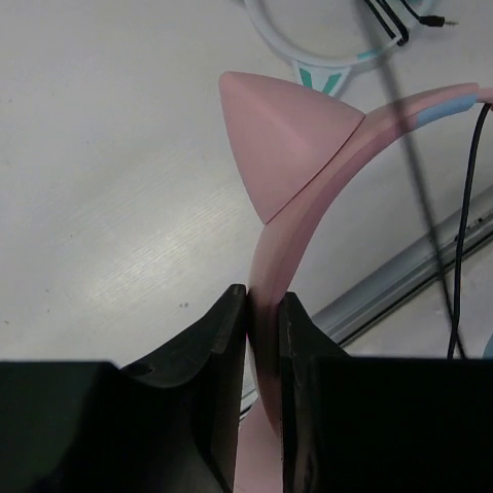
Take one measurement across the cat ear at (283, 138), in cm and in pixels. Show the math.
True size ~ 4.2 cm
Edge pixels: (221, 76), (317, 172)
Size in the image = sqrt((317 - 221)**2 + (172 - 76)**2) = 136 px
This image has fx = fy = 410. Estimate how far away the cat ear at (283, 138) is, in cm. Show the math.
Distance from the camera = focal length * true size / size in the image = 410 * 4.2 / 136 = 12.7 cm
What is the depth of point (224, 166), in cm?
38.5
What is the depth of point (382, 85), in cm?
38.3
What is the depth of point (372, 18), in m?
0.372
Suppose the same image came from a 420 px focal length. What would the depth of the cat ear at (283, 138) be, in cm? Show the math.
Distance from the camera = focal length * true size / size in the image = 420 * 4.2 / 136 = 13.0 cm
